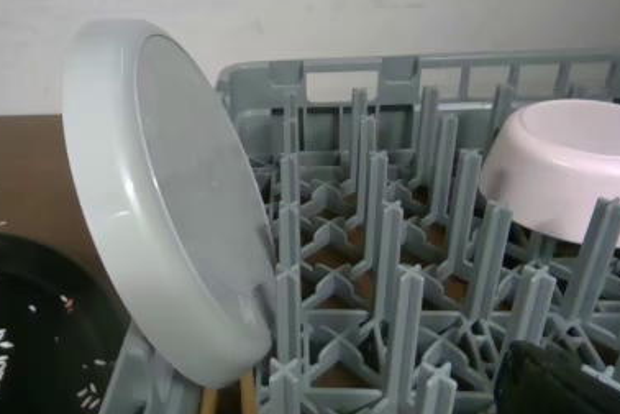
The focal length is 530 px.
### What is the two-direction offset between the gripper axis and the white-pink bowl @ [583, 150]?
right 7.8 in, down 1.7 in

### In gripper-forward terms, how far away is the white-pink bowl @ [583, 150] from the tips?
8.2 in

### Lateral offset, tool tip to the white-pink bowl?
right 7.8 in

